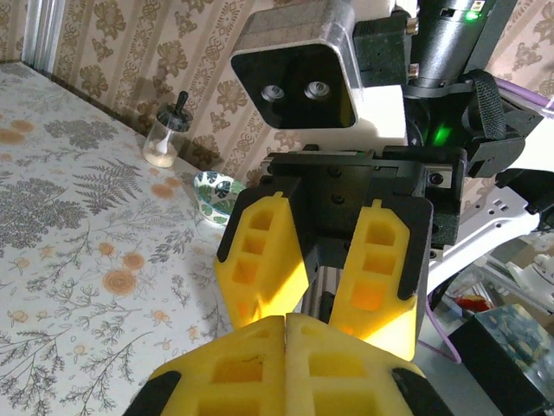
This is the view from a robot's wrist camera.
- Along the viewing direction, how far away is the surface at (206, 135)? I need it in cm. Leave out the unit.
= 74.6
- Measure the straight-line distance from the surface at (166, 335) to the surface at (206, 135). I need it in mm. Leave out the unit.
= 465
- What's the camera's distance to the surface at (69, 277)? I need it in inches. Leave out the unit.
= 15.5
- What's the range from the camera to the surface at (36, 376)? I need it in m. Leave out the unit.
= 0.309
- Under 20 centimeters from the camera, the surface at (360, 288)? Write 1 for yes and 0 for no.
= 1
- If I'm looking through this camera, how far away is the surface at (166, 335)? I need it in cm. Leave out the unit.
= 40.4
